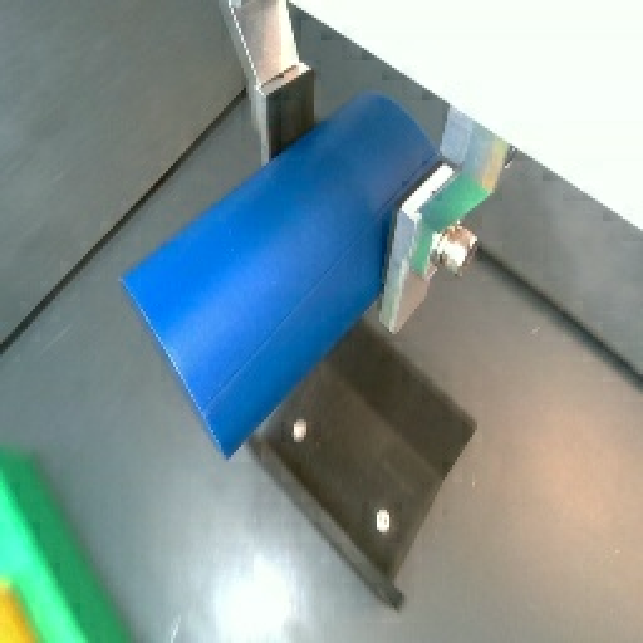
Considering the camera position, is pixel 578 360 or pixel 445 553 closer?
pixel 445 553

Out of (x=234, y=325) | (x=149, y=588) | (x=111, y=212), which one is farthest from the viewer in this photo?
(x=111, y=212)

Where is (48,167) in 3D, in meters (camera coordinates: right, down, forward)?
(-0.224, -0.100, 0.329)

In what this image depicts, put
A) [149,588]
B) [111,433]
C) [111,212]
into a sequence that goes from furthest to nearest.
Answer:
[111,212]
[111,433]
[149,588]

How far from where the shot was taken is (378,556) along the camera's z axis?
0.267 meters

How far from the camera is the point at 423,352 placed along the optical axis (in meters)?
0.321

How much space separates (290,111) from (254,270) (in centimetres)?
5.8

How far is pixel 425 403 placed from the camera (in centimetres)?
27.8

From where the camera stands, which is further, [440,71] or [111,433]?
[111,433]

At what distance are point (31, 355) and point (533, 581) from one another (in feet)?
1.347

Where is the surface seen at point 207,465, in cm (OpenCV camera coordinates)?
(-8.1, 8.1, 29.7)

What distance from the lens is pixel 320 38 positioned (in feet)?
1.252

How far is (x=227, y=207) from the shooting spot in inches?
5.00

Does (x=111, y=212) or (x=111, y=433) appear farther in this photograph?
(x=111, y=212)

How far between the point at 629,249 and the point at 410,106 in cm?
19.3

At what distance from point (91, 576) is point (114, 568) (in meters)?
0.014

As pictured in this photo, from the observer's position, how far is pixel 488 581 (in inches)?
10.47

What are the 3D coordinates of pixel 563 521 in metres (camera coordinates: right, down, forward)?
(0.178, 0.105, 0.277)

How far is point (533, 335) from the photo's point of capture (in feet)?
1.063

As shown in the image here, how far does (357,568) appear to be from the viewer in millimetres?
265

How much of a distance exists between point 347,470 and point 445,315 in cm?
13.0

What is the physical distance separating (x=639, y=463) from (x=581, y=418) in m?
0.043

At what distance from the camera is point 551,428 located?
29.9cm
